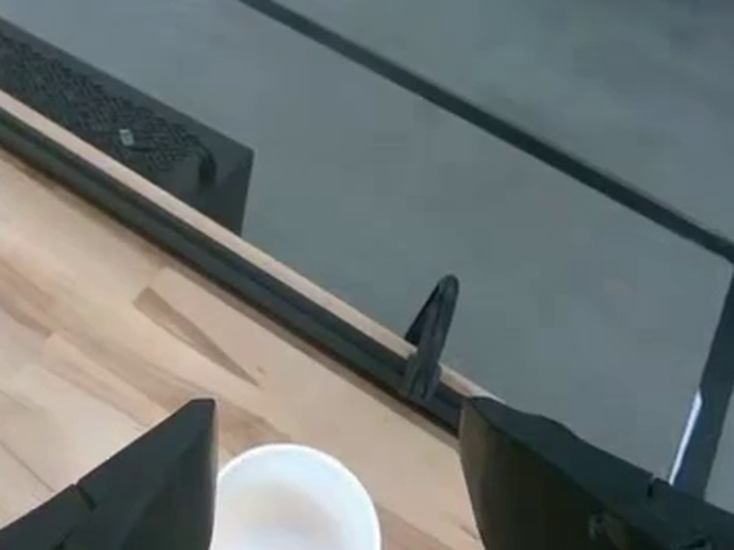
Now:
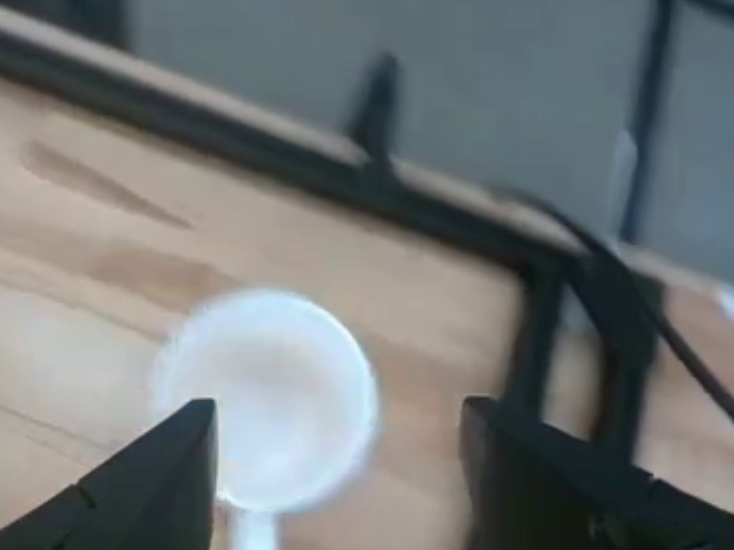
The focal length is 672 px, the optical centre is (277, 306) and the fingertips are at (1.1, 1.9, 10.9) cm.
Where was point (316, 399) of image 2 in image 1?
out of view
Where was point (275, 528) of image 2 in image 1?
out of view
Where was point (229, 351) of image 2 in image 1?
[265, 493]
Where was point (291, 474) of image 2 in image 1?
out of view
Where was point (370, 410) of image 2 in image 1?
out of view
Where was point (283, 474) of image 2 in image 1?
out of view
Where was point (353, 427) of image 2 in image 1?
out of view
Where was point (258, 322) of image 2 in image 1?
[294, 473]
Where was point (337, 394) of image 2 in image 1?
out of view
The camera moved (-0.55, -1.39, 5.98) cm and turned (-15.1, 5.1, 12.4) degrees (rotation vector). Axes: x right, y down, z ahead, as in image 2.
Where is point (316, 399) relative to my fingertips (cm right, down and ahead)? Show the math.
Match in image 1: out of view, so can't triangulate
Depth ≈ 28.5 cm
Right of the camera = (x − centre x) × depth / focal length = (316 − 277) × 28.5 / 672 = 1.7 cm
Down from the camera = (y − centre y) × depth / focal length = (399 − 306) × 28.5 / 672 = 3.9 cm
Offset = (right, down, depth) − fingertips = (1.7, 3.9, 28.5) − (1.1, 1.9, 10.9) = (0.6, 2.0, 17.6) cm
Would the fingertips close on that exact spot? no
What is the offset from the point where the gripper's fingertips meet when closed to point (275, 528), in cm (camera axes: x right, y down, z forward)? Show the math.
Match in image 1: out of view, so can't triangulate
Depth ≈ 33.8 cm
Right of the camera = (x − centre x) × depth / focal length = (275 − 277) × 33.8 / 672 = -0.1 cm
Down from the camera = (y − centre y) × depth / focal length = (528 − 306) × 33.8 / 672 = 11.2 cm
Offset = (right, down, depth) − fingertips = (-0.1, 11.2, 33.8) − (1.1, 1.9, 10.9) = (-1.2, 9.3, 22.9) cm
Would the fingertips close on that exact spot? no
